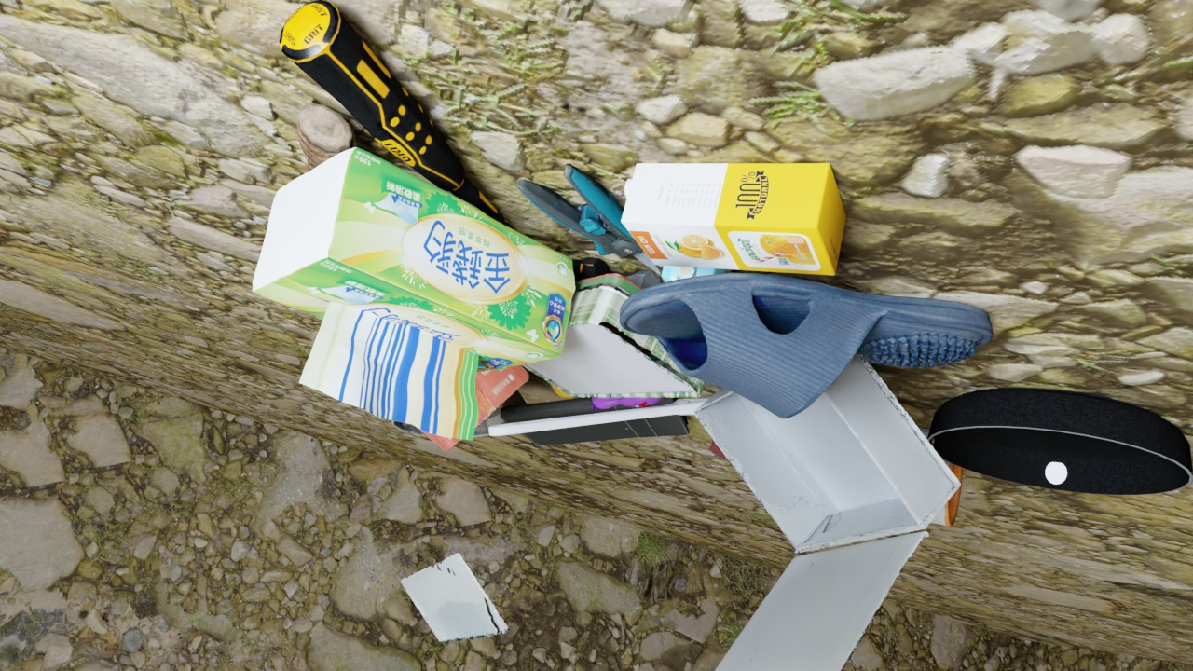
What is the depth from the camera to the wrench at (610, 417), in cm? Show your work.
Opposite edges: (488, 429), (703, 406)
True span parallel to the image plane ≈ 23.2 cm
Span in pixels = sqrt((703 - 488)^2 + (429 - 406)^2) = 216 px
Focal length ≈ 860 px
Depth = focal length * true span / span in pixels = 860 * 23.2 / 216 = 92.4 cm
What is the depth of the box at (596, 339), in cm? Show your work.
Opposite edges: (526, 367), (678, 368)
True span parallel to the image plane ≈ 12.4 cm
Span in pixels = sqrt((678 - 526)^2 + (368 - 367)^2) = 152 px
Depth = focal length * true span / span in pixels = 860 * 12.4 / 152 = 70.2 cm
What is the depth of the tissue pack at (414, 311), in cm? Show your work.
Opposite edges: (269, 212), (558, 356)
True span parallel to the image plane ≈ 21.6 cm
Span in pixels = sqrt((558 - 269)^2 + (356 - 212)^2) = 323 px
Depth = focal length * true span / span in pixels = 860 * 21.6 / 323 = 57.5 cm
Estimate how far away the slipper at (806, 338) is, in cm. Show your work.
Opposite edges: (625, 302), (973, 354)
True span parallel to the image plane ≈ 23.6 cm
Span in pixels = sqrt((973 - 625)^2 + (354 - 302)^2) = 352 px
Depth = focal length * true span / span in pixels = 860 * 23.6 / 352 = 57.7 cm
